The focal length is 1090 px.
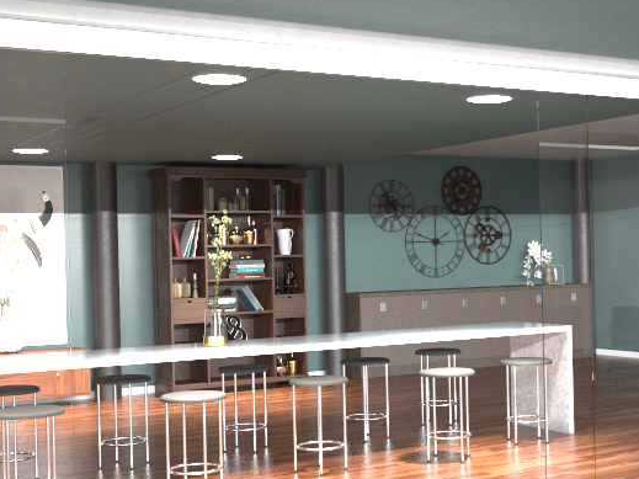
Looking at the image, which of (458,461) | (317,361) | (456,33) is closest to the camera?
(456,33)

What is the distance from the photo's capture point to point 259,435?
7343 mm

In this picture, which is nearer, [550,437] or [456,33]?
[456,33]

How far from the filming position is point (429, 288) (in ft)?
37.2

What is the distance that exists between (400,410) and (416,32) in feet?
14.9

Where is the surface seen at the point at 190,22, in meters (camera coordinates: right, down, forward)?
(-0.44, -0.75, 3.88)

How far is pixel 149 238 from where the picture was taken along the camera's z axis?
1000 cm

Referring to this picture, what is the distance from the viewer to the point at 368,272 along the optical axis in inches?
434

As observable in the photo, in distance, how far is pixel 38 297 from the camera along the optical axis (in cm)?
372

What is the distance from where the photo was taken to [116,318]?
9604 mm

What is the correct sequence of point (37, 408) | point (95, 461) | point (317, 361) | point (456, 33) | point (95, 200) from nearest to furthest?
point (37, 408) → point (456, 33) → point (95, 461) → point (95, 200) → point (317, 361)

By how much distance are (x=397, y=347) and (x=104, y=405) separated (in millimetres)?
2939

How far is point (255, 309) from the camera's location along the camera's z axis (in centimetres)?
1001

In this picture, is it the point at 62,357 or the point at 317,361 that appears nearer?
the point at 62,357

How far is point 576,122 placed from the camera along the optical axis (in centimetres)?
481

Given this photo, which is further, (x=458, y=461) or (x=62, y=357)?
(x=458, y=461)

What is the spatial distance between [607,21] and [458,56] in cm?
65

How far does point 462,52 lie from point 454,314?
6.82 meters

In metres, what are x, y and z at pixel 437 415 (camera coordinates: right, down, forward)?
(0.86, 1.29, 7.91)

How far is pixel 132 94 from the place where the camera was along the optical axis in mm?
5742

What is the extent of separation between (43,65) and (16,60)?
86 mm

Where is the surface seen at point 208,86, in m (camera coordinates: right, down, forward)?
(-0.54, -0.76, 5.52)

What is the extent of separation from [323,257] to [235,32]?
6.76 meters
